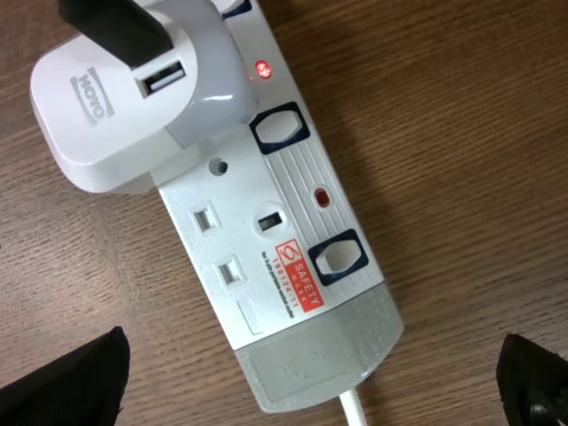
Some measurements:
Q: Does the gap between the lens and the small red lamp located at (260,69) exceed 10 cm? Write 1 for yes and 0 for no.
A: 1
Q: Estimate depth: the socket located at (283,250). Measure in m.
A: Around 0.147 m.
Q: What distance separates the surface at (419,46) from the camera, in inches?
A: Around 6.3 in.
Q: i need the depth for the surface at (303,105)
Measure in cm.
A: Around 15.0 cm.
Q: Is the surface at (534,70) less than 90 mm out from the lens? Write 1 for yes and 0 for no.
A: 0
